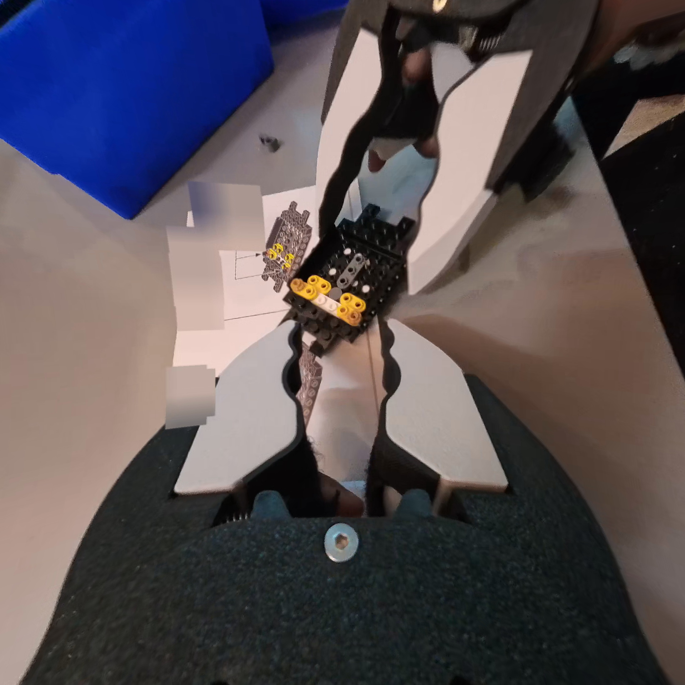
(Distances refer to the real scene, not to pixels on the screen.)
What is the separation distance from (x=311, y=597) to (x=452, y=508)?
0.114ft

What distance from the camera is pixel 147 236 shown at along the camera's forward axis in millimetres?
221

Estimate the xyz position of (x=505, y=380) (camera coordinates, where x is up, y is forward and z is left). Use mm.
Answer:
(-19, 142, -81)

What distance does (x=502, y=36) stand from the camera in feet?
0.32

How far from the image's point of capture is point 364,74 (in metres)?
0.13

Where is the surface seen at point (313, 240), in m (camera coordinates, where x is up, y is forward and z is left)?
(0.066, 0.186, 0.019)

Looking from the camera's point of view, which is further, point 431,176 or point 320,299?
point 431,176

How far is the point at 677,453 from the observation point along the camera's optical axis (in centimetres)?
12.1

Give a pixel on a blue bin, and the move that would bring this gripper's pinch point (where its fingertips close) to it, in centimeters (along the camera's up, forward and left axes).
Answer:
(130, 92), offset (15.1, 4.0, 13.6)

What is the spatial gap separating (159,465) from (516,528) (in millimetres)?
77

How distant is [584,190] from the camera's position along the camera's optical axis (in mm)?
166

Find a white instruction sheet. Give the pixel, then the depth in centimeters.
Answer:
(240, 296), 18.6 centimeters

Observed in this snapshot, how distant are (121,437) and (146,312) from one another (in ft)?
0.27

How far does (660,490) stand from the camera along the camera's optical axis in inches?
4.65

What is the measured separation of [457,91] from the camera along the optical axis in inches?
4.29

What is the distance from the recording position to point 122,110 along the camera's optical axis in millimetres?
186

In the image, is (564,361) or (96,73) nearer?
(564,361)

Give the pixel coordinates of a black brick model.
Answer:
(352, 267)

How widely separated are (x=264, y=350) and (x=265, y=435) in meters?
0.04

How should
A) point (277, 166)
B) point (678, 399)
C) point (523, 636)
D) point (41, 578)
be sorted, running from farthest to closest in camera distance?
point (277, 166), point (41, 578), point (678, 399), point (523, 636)
